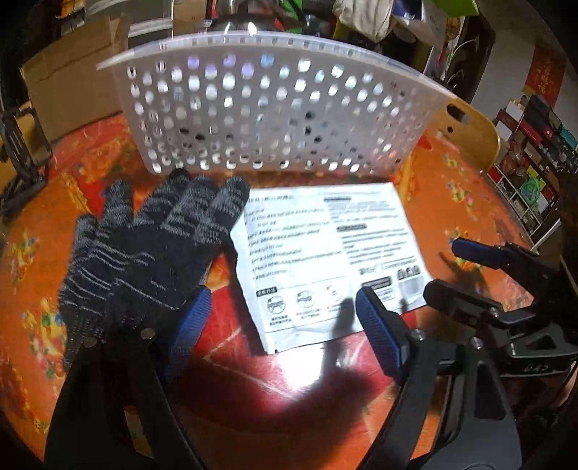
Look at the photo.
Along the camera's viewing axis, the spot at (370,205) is seven inches out.
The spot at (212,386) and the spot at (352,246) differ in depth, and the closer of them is the spot at (212,386).
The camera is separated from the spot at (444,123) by twenty-two inches.
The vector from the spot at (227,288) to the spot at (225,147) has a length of four inches.
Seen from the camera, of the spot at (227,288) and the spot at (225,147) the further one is the spot at (225,147).
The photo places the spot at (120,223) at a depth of five inches.
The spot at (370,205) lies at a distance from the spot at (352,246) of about two inches.
